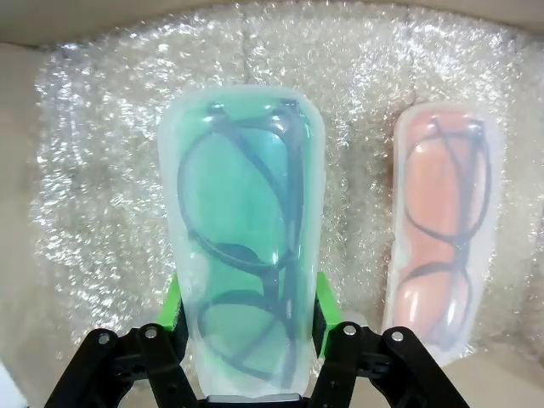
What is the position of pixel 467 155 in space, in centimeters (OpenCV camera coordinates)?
(10.6, -3.0, 14.2)

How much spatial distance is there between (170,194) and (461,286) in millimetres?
170

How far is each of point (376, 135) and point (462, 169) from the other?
2.05 inches

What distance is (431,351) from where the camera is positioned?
176 mm

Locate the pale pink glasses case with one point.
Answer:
(442,213)

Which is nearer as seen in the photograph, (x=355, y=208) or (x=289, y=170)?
(x=289, y=170)

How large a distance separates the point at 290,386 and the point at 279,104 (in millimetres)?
121

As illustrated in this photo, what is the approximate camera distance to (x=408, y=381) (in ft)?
0.25

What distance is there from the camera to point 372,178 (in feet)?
0.54

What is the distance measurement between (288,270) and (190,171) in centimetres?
5.0

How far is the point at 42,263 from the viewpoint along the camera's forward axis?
158 millimetres

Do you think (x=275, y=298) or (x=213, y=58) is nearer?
(x=275, y=298)

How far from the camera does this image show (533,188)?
0.502ft

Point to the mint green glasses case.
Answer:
[242, 213]

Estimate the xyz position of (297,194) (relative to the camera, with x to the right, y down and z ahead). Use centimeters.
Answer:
(0.9, -0.6, 10.5)

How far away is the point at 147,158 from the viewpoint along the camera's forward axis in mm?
165

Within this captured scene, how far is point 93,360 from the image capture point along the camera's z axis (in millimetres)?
76

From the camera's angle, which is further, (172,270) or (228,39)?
(172,270)

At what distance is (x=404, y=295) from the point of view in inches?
6.52

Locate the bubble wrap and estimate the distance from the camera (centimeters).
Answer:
(94, 170), 16.7 centimeters
